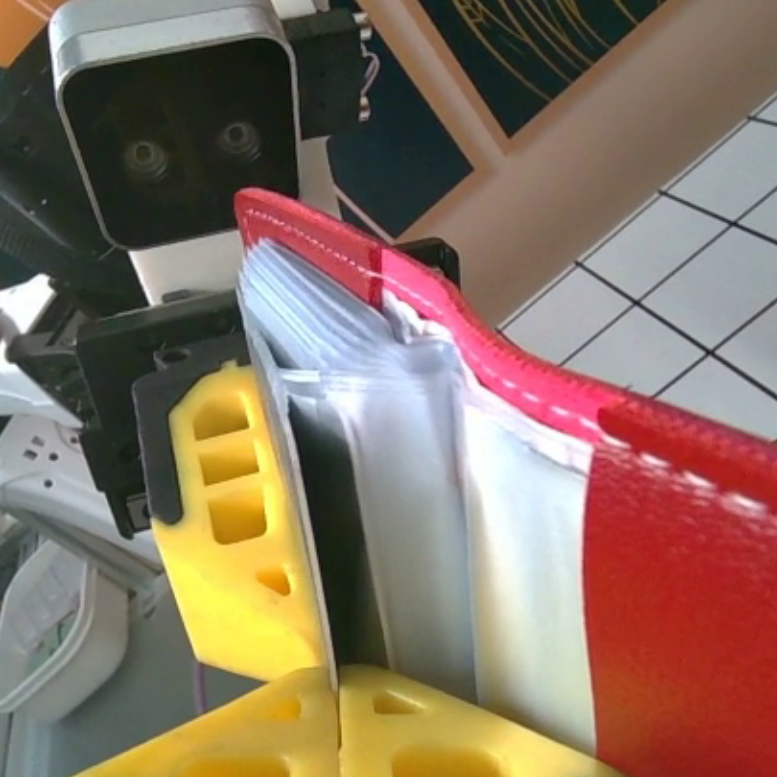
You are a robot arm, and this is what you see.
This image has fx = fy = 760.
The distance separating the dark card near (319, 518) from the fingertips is 2.4 centimetres.
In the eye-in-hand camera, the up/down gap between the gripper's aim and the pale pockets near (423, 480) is 3.4 centimetres up.
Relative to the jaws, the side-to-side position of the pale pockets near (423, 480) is 0.8 centimetres right.
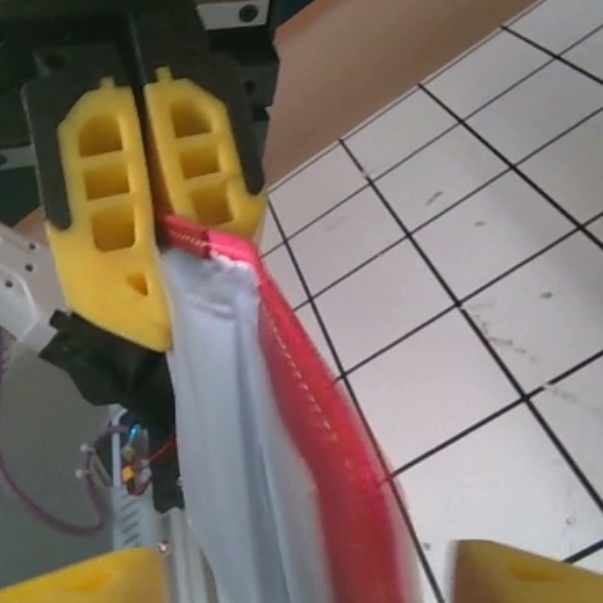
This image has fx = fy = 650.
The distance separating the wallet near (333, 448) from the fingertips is 2.8 centimetres.
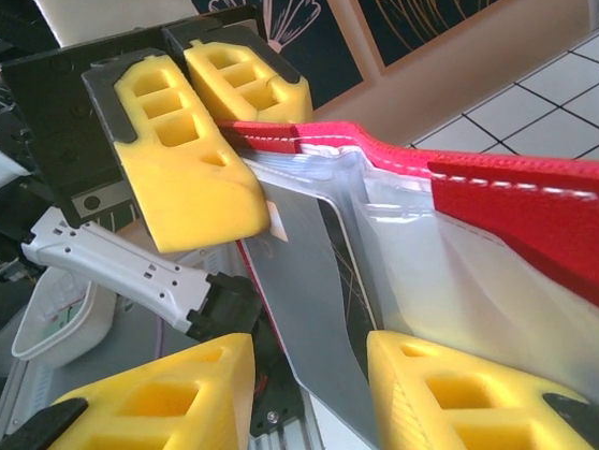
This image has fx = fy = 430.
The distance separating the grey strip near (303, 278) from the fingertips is 1.8 centimetres.
